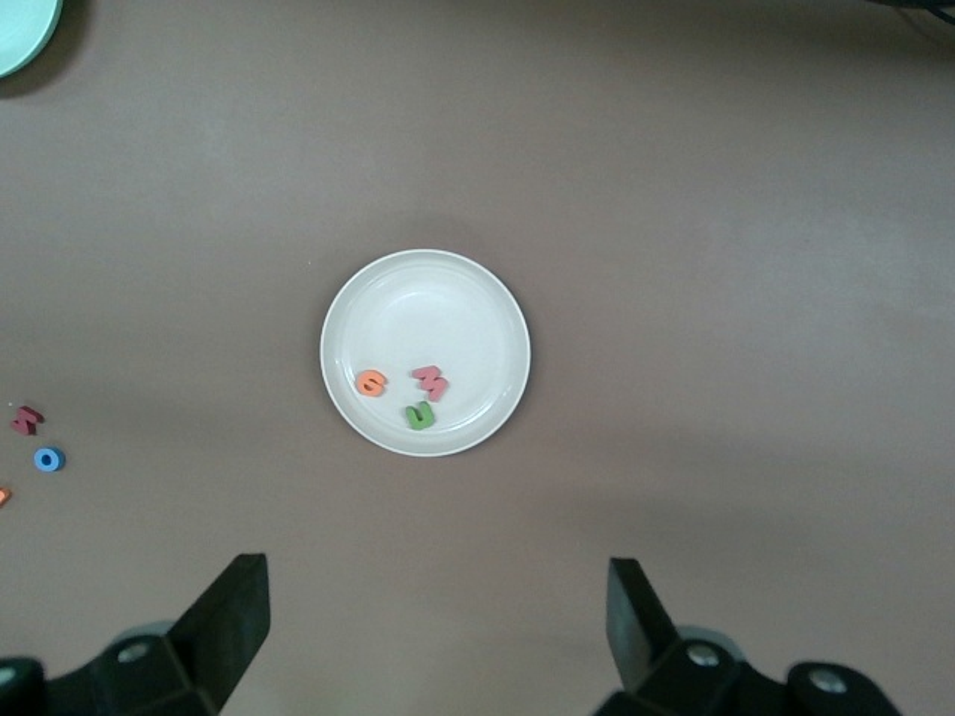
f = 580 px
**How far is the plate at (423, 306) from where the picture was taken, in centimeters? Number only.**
55.7

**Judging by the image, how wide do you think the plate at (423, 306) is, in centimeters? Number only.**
20.0

